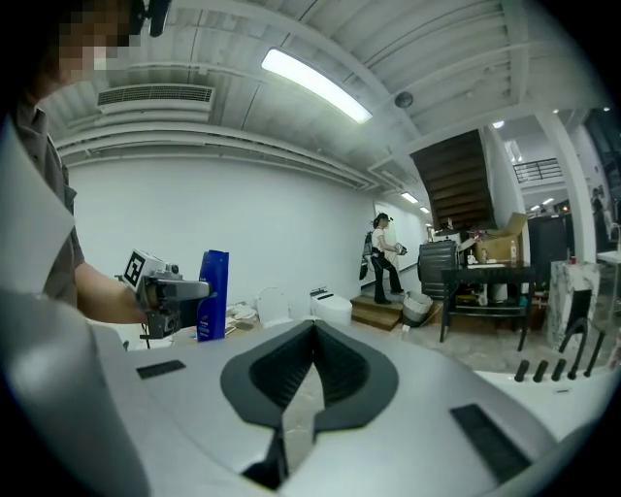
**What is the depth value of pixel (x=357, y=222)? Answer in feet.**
Depth: 10.0 feet.

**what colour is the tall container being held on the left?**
blue

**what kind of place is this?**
a large indoor workspace

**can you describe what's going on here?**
a wide fisheye view from a gripper shows a big room with white walls and a ribbed white ceiling. on the left someone is using a handheld gripper on a tall blue container, and another person stands on wooden steps further back. a dark table and an open cardboard box are over on the right.

